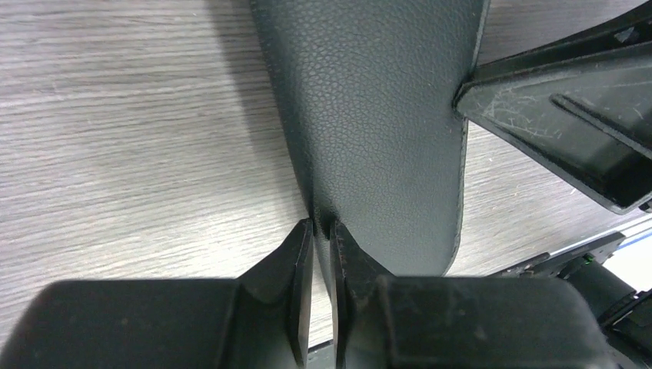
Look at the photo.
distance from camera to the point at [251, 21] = 11.6 cm
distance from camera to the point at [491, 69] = 15.2 cm
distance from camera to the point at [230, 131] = 13.5 cm
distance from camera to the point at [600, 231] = 42.3 cm
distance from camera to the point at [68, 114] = 10.8 cm
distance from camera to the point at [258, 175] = 15.3 cm
